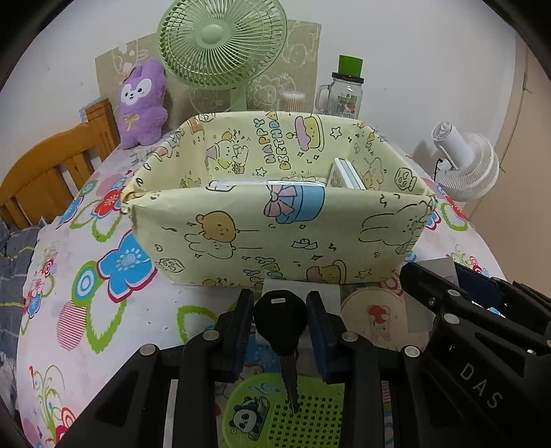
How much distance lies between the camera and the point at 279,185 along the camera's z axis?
9.7 centimetres

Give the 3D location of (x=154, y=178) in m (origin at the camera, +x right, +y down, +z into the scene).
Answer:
(-0.085, -0.043, 0.124)

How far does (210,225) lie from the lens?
104mm

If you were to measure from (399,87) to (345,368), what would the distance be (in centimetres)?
74.3

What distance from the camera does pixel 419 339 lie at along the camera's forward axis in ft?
0.45

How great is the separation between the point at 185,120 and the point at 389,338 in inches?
23.85

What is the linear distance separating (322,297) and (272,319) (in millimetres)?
44

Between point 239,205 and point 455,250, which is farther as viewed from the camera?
point 455,250

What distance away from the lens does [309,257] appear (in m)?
0.13

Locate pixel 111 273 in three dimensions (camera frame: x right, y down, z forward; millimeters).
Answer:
(-174, 34, 169)

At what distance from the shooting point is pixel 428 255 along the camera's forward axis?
0.20 metres

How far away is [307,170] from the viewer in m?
0.24

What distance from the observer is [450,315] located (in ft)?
0.19

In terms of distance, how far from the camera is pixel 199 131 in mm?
194

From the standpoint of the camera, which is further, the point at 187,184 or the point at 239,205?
the point at 187,184

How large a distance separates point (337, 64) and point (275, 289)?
58.7cm

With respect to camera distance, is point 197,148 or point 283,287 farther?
point 197,148
